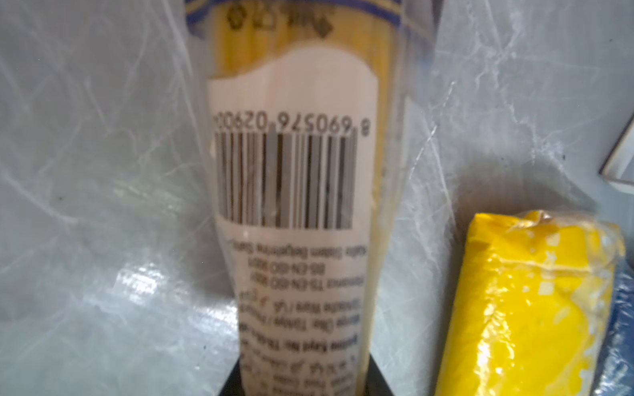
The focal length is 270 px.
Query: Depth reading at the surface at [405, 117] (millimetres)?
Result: Approx. 109 millimeters.
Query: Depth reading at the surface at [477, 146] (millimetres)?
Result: Approx. 122 millimeters.
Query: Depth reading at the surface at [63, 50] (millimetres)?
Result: Approx. 77 millimeters.
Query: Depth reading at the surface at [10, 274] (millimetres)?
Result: Approx. 87 millimeters.
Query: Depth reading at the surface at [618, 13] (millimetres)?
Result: Approx. 125 millimeters.
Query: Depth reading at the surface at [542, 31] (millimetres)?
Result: Approx. 117 millimeters.
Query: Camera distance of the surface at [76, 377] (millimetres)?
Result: Approx. 100 millimeters.
